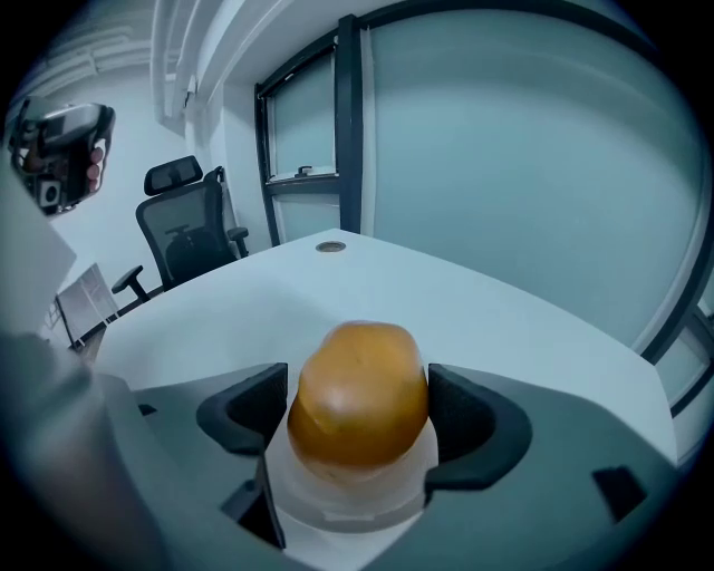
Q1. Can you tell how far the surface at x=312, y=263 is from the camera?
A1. 0.355 meters

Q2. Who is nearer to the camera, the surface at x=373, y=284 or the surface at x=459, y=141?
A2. the surface at x=373, y=284

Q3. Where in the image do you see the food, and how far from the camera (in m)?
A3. x=358, y=385, 0.060 meters

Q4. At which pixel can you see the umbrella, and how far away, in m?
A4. not visible

